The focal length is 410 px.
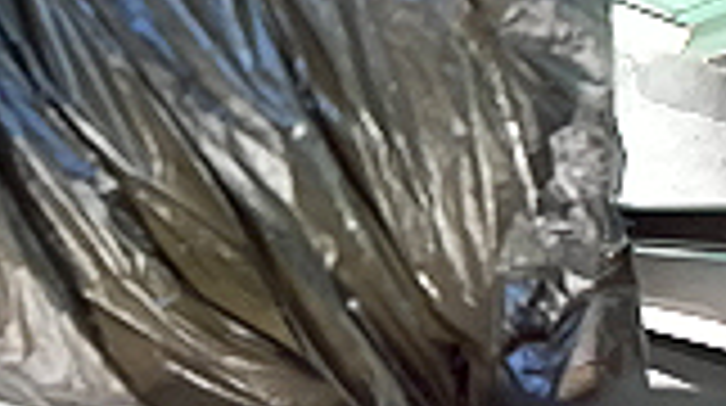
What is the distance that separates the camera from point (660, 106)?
1311 millimetres

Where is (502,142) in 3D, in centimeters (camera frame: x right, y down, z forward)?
(4.7, -2.1, 13.8)

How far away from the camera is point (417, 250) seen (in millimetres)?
135

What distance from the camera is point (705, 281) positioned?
192 mm

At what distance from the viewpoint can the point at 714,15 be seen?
1098mm

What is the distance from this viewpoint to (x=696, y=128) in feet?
4.38

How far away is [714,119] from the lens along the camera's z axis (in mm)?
1343

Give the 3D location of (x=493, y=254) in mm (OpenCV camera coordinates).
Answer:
(44, 17, 137)

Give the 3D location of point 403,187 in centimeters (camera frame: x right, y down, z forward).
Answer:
(1.3, -0.5, 13.4)

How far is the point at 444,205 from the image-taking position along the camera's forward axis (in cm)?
13.5

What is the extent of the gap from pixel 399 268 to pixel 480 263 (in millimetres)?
27

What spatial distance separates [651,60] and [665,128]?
0.22 meters

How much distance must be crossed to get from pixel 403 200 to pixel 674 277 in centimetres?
16.2

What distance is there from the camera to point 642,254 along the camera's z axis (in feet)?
0.72

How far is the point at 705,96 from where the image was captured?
4.469 ft
